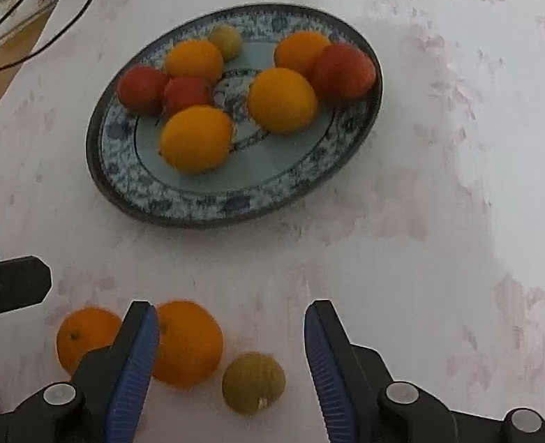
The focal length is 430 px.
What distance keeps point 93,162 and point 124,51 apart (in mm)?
137

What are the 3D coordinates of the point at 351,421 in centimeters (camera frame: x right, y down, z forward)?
(1.6, 4.0, 7.9)

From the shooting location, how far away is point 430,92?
22.7 centimetres

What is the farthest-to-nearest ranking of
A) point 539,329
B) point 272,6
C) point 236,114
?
point 272,6 → point 236,114 → point 539,329

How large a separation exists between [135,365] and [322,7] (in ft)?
0.929

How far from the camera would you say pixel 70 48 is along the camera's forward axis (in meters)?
0.342

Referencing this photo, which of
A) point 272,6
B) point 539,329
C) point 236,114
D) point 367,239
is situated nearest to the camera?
point 539,329

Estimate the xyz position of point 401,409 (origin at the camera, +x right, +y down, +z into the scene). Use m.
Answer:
(0.026, 0.037, 0.077)

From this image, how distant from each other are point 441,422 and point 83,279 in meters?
0.196

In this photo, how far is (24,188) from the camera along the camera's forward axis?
0.260 m

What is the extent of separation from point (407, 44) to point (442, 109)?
0.061 metres

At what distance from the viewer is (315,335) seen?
0.112 metres

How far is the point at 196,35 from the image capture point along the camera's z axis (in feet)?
0.919

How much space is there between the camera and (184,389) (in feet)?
0.573

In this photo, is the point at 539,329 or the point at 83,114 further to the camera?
the point at 83,114

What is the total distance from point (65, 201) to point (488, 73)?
0.272 metres

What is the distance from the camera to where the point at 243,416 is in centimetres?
16.4

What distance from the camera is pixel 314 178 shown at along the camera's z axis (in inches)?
7.75

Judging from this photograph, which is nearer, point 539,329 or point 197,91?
point 539,329

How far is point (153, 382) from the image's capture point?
0.586 ft

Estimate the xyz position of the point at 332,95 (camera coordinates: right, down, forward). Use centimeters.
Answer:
(3.1, -6.2, 20.8)

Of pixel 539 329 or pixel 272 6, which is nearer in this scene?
pixel 539 329

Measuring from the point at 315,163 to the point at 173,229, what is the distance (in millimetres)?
80
